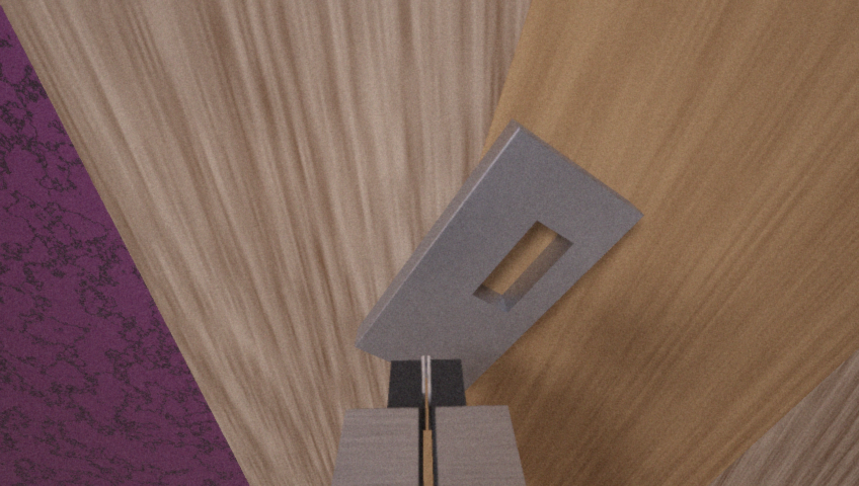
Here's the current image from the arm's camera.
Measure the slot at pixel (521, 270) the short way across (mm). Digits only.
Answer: 20
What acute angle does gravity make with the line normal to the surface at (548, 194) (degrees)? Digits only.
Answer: 0
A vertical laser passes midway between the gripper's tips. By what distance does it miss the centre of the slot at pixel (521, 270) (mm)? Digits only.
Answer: 42
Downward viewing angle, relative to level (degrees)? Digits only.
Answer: 59
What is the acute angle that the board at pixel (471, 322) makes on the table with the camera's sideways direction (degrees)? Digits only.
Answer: 57
